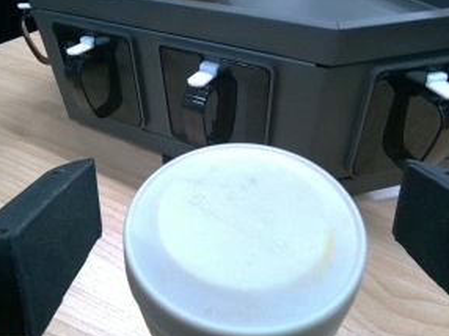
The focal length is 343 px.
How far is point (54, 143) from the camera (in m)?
0.294
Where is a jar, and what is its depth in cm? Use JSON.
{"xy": [245, 233], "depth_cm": 6.6}
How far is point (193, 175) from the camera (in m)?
0.078
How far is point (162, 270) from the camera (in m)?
0.060
